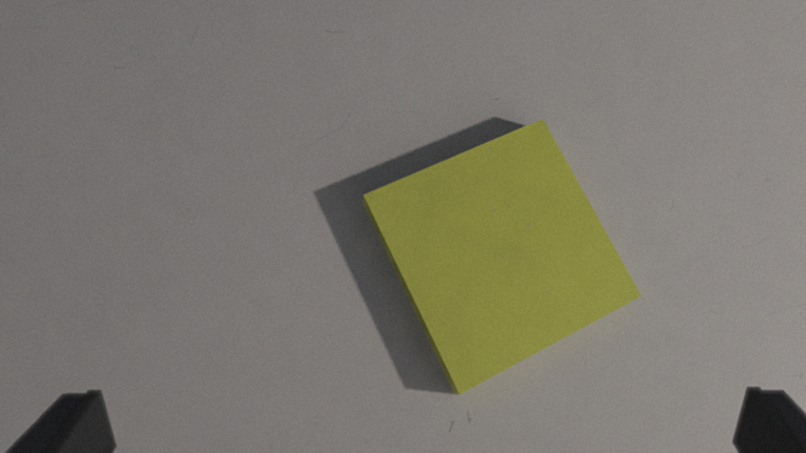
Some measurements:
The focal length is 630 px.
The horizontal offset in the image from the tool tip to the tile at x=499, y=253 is 2.2cm to the right.
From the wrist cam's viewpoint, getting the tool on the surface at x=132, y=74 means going up.
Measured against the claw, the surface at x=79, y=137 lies left.
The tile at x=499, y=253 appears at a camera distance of 20.2cm.
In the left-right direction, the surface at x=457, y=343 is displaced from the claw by 0.8cm to the right.
